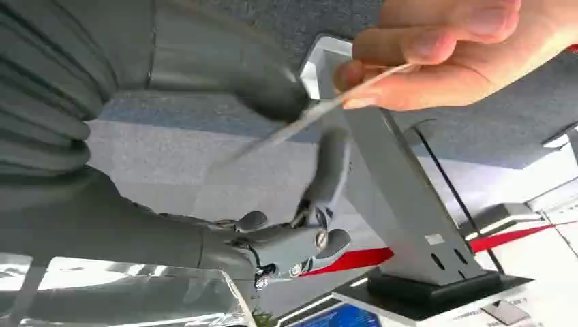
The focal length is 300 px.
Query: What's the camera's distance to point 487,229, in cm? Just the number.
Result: 425.8
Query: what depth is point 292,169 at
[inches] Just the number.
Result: 80.3
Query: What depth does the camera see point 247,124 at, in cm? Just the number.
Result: 151.8
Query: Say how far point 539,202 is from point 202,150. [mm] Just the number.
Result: 5141
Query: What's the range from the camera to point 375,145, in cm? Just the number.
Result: 105.1
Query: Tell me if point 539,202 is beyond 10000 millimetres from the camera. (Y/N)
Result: N.
